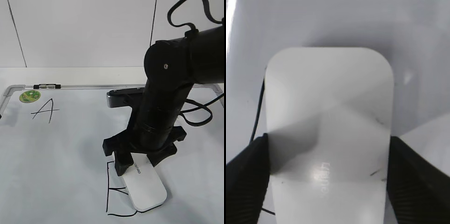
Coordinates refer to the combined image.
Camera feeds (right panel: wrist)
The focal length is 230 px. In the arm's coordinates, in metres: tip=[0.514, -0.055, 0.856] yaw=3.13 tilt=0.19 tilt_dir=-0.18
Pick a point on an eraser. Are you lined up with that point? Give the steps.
Eraser: at (328, 135)
Spot straight below the gripper: (326, 151)
Error right in the picture ≈ 0.003 m
Error up in the picture ≈ 0.015 m
Picture right, in the arm's axes = (cos(yaw), sin(yaw)) = (cos(3.13), sin(3.13)) = (-1.000, 0.012)
Picture up, in the arm's axes = (-sin(yaw), cos(yaw)) = (-0.012, -1.000)
Move = error right × picture right + error up × picture up = 0.003 × (-1.000, 0.012) + 0.015 × (-0.012, -1.000) = (-0.003, -0.015) m
Goal = tip + move = (0.514, -0.055) + (-0.003, -0.015) = (0.511, -0.070) m
Distance to move = √((-0.003)² + (-0.015)²) = 0.015 m
Lined up (within 0.02 m)? 0.015 < 0.02, so yes
